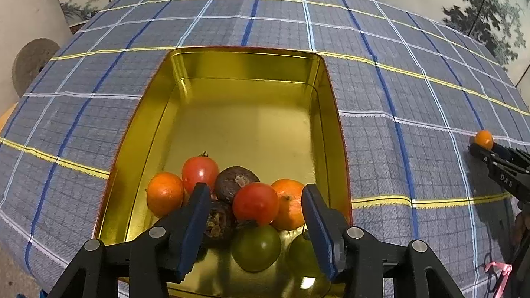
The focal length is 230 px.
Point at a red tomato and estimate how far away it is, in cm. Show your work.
Position in the image: (257, 199)
Endpoints: (234, 198), (279, 208)
Span in pixels = sqrt((279 - 234)^2 + (208 - 198)^2) = 46 px
Actual span: about 2.9 cm
Distance = focal length * actual span / span in pixels = 230 * 2.9 / 46 = 14.5 cm
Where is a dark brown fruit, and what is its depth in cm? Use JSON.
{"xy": [234, 178], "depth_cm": 16.9}
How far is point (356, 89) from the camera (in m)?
0.27
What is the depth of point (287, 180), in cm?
16.9
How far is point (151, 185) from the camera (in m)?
0.15
